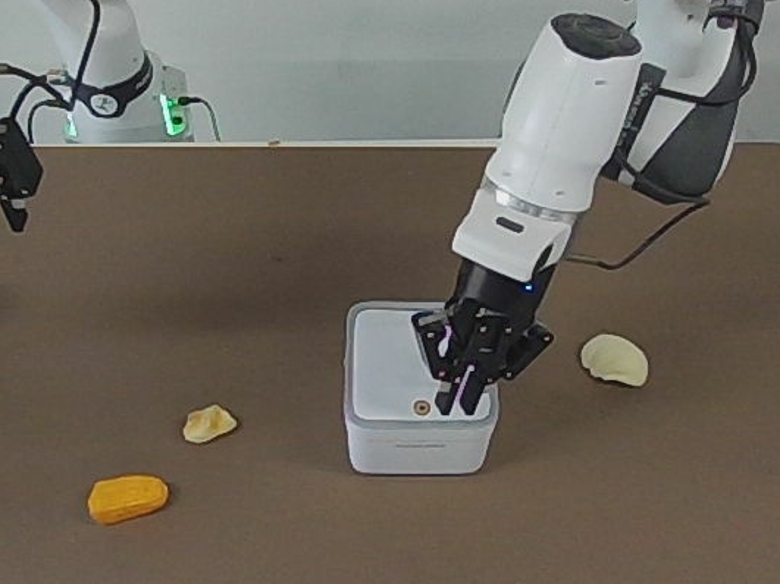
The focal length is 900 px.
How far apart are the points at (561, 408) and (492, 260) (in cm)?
39.3
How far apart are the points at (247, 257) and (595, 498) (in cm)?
50.9
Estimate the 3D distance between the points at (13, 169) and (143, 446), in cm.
38.0
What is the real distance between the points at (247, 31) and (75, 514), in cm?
120.5
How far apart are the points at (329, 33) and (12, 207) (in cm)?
124.5
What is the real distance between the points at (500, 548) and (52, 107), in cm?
95.6
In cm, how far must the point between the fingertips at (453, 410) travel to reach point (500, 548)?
17.6
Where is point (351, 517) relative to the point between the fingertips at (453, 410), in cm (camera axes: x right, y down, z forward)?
-9.8, 12.0, 9.6
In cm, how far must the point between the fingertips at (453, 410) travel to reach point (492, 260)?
21.1
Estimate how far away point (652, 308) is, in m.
1.091
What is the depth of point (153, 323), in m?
1.061
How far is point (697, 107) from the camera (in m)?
0.707
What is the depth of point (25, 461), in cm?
95.3
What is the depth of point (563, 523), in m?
0.928
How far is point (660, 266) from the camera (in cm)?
113.1
